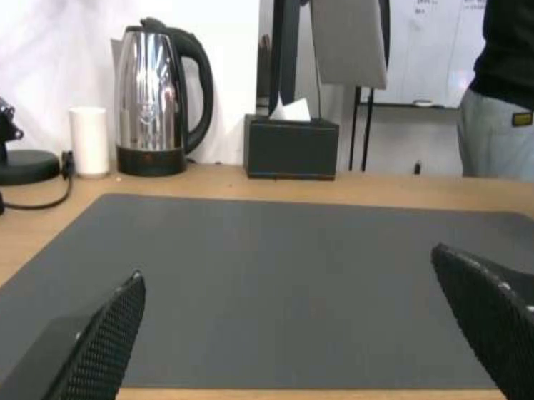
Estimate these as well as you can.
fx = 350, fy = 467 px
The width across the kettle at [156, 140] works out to 19.9 centimetres.
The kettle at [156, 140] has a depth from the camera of 69.9 centimetres.
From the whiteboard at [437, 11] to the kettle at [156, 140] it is 248.0 centimetres.
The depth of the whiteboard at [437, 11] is 238.9 centimetres.
